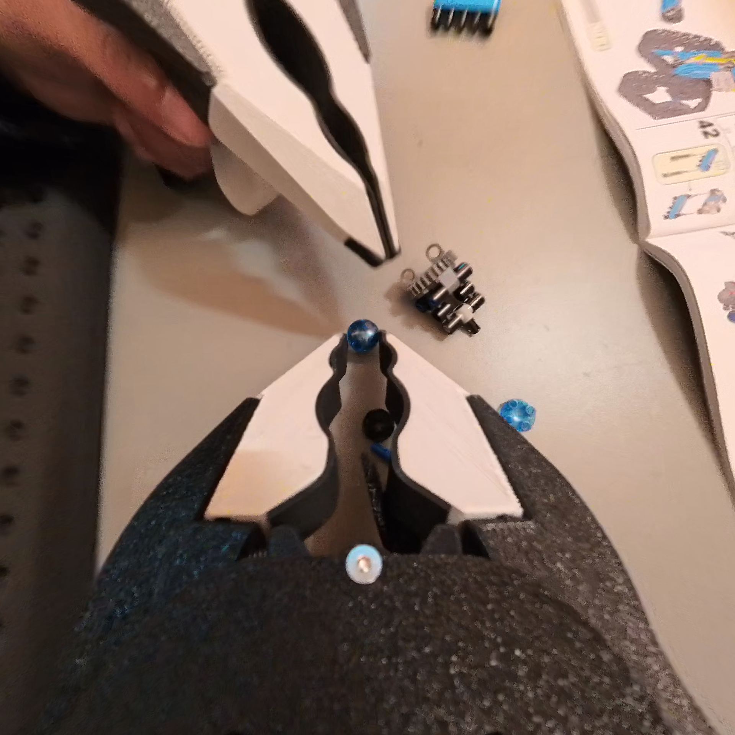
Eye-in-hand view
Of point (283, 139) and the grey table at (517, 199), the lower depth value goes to point (283, 139).
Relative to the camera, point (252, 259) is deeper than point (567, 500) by 11 centimeters.
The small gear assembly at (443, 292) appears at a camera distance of 14 centimeters.
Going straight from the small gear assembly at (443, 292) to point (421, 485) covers 10 centimeters.
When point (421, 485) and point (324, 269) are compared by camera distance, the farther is point (324, 269).
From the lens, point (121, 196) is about 19 centimeters away.
